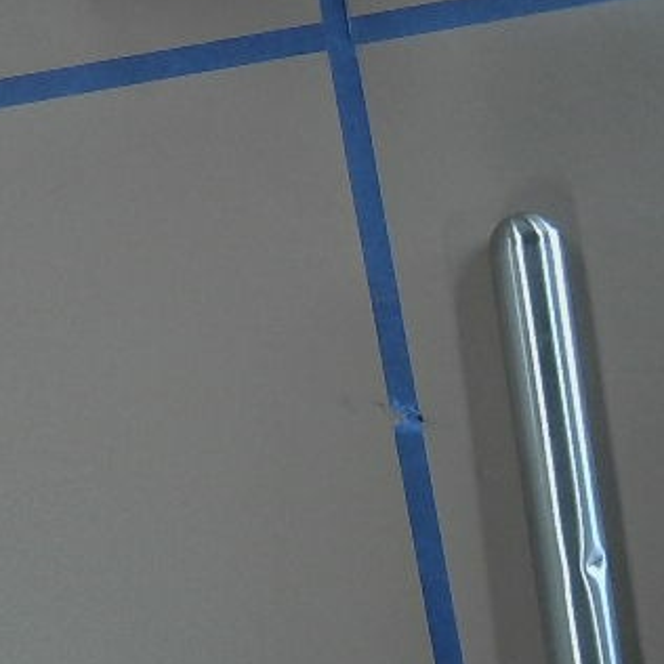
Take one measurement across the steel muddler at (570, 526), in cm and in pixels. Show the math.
True size ≈ 2.6 cm
Edge pixels: (529, 533), (606, 521)
Apparent size = √((606 − 529)² + (533 − 521)²) = 78 px
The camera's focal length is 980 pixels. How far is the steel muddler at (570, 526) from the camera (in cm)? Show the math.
Depth = focal length × true size / apparent size = 980 × 2.6 / 78 = 32.7 cm
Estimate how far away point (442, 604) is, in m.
0.348
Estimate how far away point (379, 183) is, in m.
0.344
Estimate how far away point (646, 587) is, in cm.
34.8
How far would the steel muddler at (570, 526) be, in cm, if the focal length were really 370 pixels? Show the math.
Depth = focal length × true size / apparent size = 370 × 2.6 / 78 = 12.3 cm
